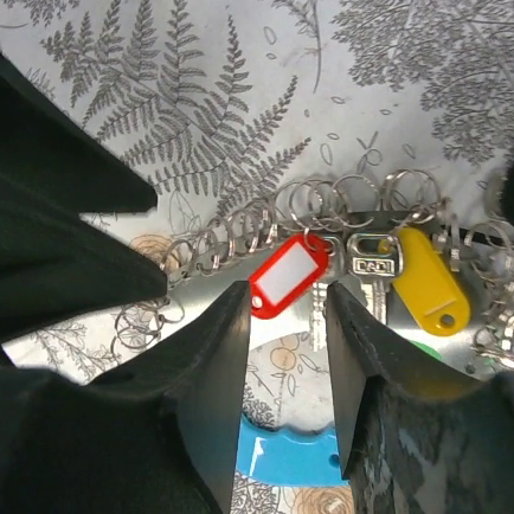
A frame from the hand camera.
From the camera's angle, does the tag seen at (300, 262) head right if it's pushed away from the yellow-tagged key seen at (429, 289)?
(a) no
(b) yes
(a) no
Suppose the yellow-tagged key seen at (429, 289) and the tag seen at (300, 262) trade spots. Would the yellow-tagged key seen at (429, 289) then be the one farther right in the image?
(a) yes
(b) no
(b) no
